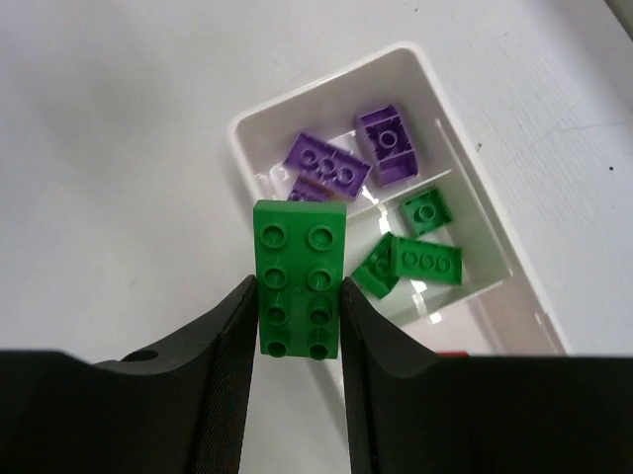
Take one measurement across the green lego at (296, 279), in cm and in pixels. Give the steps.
Physical size ≈ 3.0 cm
Endpoints: (257, 279), (340, 281)
Size in the image = √((340 - 257)² + (281 - 279)²) = 83 px
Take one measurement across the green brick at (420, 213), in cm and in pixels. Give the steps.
Physical size ≈ 3.4 cm
Endpoints: (406, 221), (444, 203)
Size in the image = √((444 - 406)² + (221 - 203)²) = 42 px
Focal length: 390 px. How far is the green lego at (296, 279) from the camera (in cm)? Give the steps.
Distance = focal length · physical size / size in the image = 390 · 3.0 / 83 = 14.1 cm
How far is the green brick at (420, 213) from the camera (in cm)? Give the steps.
Distance = focal length · physical size / size in the image = 390 · 3.4 / 42 = 31.6 cm
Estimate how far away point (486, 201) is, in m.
0.251
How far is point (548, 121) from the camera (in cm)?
34.0
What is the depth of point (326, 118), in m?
0.304
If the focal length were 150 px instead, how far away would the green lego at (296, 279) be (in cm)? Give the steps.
Distance = focal length · physical size / size in the image = 150 · 3.0 / 83 = 5.4 cm
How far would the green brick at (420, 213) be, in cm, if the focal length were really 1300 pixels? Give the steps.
Distance = focal length · physical size / size in the image = 1300 · 3.4 / 42 = 105.2 cm
